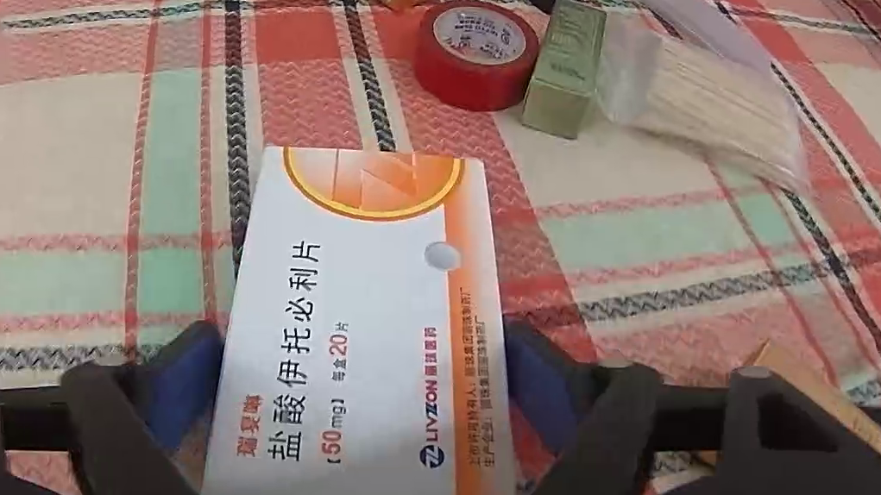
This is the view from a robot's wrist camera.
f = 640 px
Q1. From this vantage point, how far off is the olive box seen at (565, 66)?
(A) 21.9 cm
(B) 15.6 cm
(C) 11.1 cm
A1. (A)

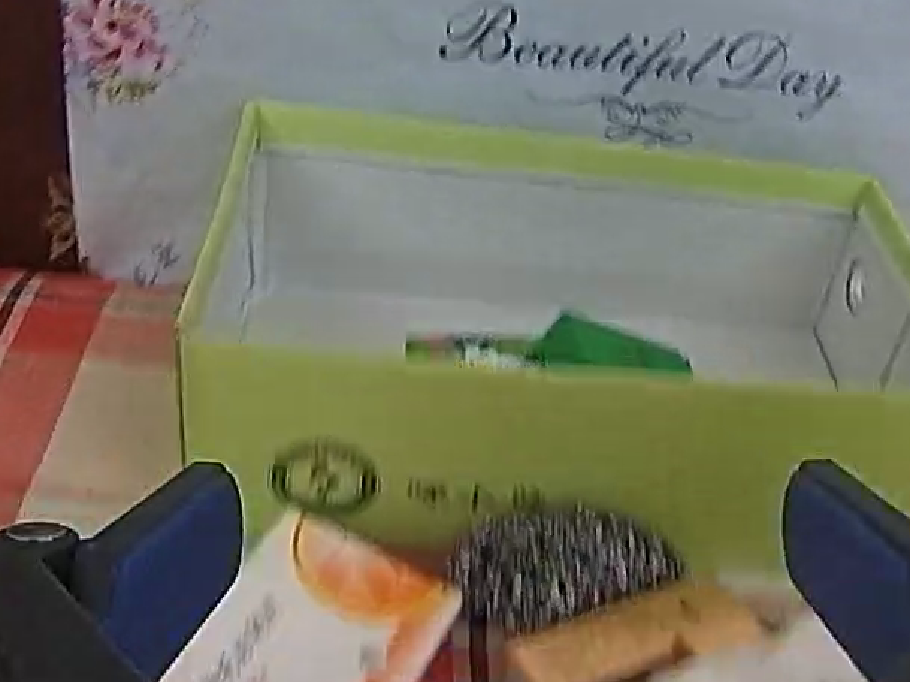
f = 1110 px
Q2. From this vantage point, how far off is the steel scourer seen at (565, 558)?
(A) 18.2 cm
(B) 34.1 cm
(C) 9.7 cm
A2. (B)

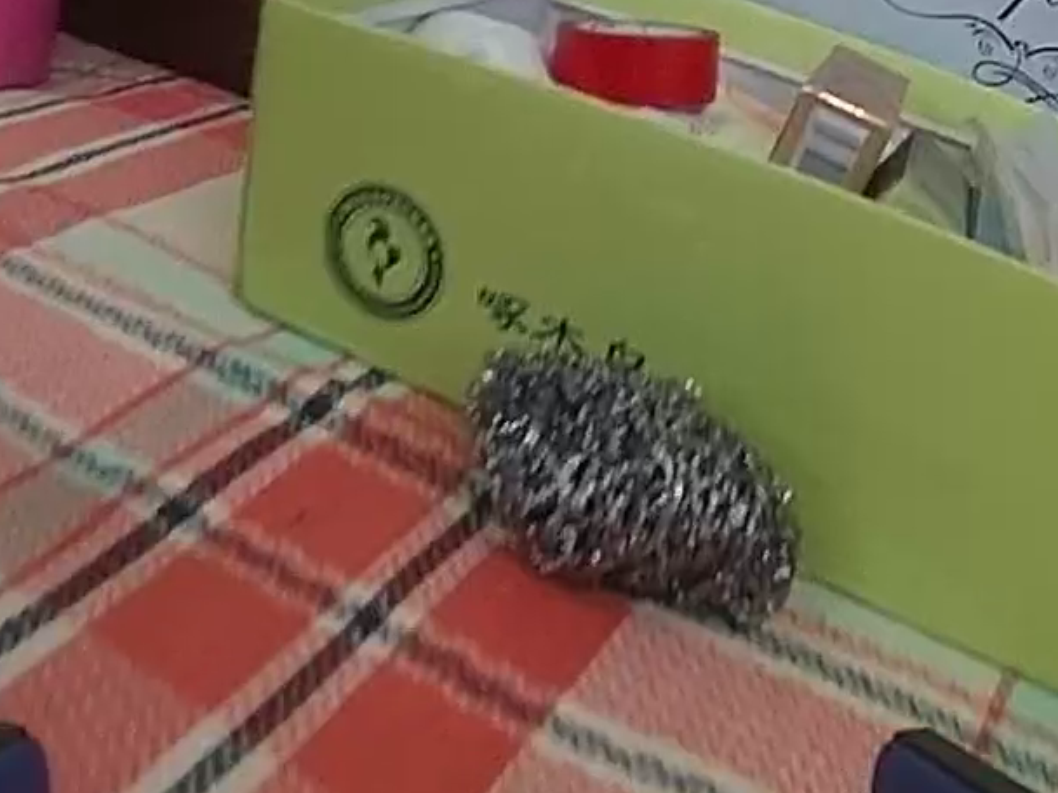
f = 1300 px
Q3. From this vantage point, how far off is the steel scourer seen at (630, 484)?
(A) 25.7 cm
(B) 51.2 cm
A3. (A)

